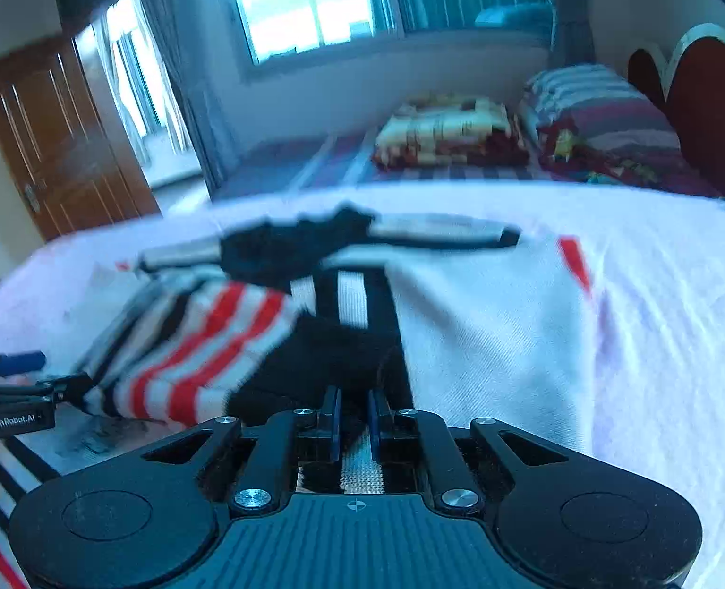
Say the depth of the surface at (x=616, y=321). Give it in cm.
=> The depth is 18.1 cm.
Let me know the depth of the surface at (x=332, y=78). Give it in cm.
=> I'd say 145.1 cm.
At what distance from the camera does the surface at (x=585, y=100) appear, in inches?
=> Roughly 33.0 in from the viewpoint.
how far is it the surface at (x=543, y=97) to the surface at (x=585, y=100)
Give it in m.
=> About 0.252 m apart.
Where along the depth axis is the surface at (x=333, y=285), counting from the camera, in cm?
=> Close to 24.7 cm.
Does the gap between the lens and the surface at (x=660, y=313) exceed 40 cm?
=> no
